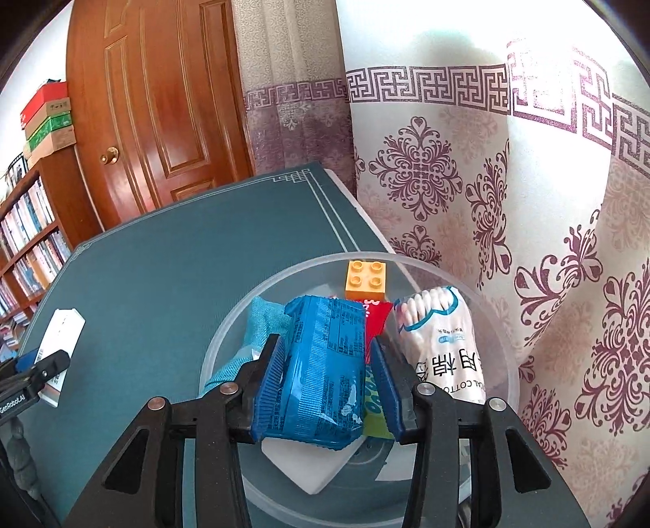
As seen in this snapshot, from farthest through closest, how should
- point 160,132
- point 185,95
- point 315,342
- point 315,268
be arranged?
point 160,132
point 185,95
point 315,268
point 315,342

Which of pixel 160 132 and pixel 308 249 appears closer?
pixel 308 249

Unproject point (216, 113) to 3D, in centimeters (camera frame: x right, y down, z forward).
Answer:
(-39.3, -57.9, 69.8)

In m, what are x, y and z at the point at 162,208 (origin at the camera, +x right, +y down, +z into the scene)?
(-0.403, -0.163, 0.505)

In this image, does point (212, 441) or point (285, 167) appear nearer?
point (212, 441)

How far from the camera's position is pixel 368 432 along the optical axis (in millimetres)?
110

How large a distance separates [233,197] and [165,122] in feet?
1.925

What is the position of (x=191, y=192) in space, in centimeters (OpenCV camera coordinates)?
(-52.7, -32.3, 84.0)

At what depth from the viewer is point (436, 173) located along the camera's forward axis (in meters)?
0.283

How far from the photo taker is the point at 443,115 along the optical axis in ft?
0.748

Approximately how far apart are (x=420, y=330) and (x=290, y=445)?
10.0 centimetres

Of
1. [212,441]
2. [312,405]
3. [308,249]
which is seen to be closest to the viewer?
[212,441]

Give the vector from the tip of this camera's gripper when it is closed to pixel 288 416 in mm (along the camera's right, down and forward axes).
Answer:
(-17, 24, -35)

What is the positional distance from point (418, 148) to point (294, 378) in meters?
0.303

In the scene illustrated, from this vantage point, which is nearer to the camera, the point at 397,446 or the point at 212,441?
the point at 212,441

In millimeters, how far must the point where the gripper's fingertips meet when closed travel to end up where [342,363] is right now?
15

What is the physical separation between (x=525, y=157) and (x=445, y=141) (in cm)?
18.2

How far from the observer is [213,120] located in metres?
0.707

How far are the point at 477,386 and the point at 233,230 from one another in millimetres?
372

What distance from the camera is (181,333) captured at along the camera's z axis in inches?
8.95

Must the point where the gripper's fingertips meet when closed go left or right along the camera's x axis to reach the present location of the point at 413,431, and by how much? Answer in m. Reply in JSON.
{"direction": "right", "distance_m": 0.025}

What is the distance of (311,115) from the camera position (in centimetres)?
47.6

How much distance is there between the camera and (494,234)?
15.5 centimetres

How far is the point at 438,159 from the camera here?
0.881ft

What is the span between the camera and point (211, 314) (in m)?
0.244

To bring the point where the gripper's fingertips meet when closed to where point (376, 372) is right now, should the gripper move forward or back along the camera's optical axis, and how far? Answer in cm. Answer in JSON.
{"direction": "back", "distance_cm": 2.9}

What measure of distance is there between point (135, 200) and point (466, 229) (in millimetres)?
1103
